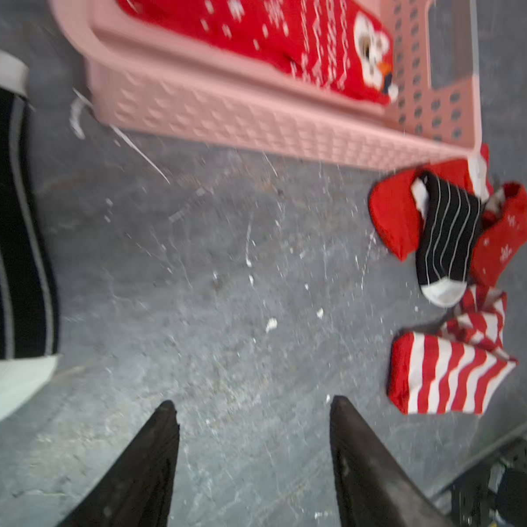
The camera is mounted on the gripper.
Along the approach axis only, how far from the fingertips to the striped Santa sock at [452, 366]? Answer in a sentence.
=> Projected onto the approach axis, the distance from the fingertips to the striped Santa sock at [452, 366] comes to 17.1 cm.
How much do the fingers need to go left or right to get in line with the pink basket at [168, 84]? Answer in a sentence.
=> For the fingers to line up with the pink basket at [168, 84], the hand should shift 3.7 cm to the left.
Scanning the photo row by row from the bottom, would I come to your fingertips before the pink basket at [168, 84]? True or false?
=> True.
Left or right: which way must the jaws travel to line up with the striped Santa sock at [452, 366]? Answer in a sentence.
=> Aligning the TCP with the striped Santa sock at [452, 366] requires a shift to the right.
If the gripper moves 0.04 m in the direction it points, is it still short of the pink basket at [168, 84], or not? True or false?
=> true
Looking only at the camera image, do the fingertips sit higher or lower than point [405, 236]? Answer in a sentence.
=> The fingertips are lower in the camera image.
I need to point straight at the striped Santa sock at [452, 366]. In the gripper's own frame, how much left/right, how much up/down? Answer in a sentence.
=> The sideways and vertical offset from the gripper's axis to the striped Santa sock at [452, 366] is 21.7 cm to the right and 16.2 cm down.
